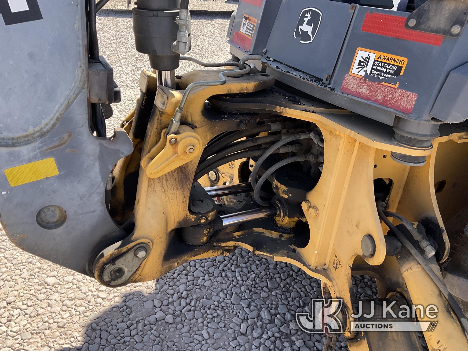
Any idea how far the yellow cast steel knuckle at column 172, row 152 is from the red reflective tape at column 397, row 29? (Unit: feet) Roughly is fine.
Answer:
2 feet
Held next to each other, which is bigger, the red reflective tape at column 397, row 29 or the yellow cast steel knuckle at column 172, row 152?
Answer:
the red reflective tape
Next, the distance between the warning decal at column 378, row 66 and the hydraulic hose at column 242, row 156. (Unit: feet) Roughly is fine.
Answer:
2 feet
